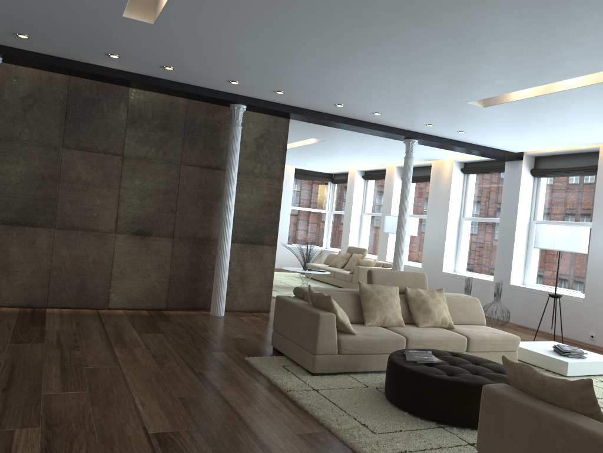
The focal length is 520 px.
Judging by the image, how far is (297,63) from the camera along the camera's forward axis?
537 cm

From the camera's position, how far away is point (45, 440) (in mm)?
2956

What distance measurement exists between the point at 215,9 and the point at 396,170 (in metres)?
9.12

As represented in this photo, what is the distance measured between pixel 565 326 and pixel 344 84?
5380mm

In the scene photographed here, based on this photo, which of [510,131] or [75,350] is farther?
[510,131]

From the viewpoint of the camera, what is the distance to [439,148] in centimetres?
963

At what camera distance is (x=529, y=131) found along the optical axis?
7.39 metres

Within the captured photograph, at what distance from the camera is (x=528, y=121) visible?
6.81 metres

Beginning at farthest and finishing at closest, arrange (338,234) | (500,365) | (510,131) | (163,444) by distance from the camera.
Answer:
(338,234)
(510,131)
(500,365)
(163,444)

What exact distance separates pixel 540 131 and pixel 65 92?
6344mm

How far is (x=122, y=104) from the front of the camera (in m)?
6.76

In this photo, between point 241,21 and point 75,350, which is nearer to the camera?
point 241,21

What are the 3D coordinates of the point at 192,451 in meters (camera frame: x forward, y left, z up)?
(3.01, 0.63, -1.29)

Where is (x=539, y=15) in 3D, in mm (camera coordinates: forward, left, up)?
(3674, -1672, 1485)

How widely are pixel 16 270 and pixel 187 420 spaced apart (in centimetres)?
402

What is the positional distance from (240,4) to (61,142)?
357 cm

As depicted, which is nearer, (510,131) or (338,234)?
(510,131)

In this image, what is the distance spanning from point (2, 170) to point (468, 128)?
6199mm

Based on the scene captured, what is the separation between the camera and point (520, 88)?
5.42 m

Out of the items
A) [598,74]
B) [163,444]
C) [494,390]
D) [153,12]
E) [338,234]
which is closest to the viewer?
[494,390]

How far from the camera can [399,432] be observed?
11.7 ft

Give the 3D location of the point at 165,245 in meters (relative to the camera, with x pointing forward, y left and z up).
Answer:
(7.08, 1.85, -0.26)

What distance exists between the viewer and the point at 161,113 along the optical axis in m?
6.97
